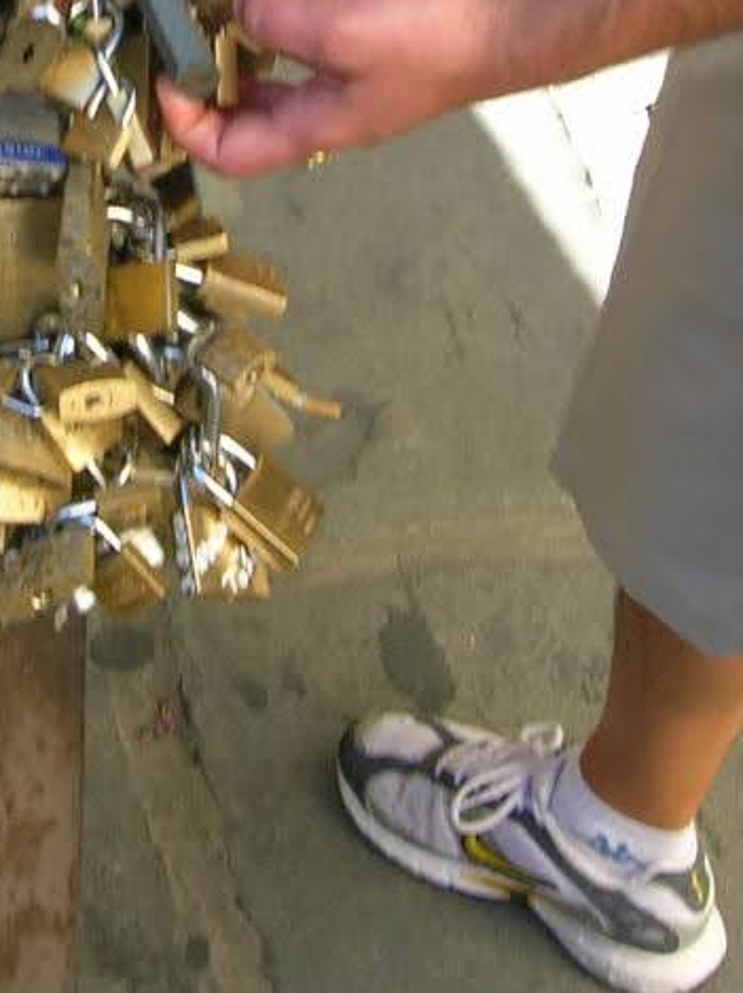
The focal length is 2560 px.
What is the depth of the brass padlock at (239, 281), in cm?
127.6
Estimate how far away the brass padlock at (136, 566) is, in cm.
130.2
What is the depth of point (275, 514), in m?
1.307
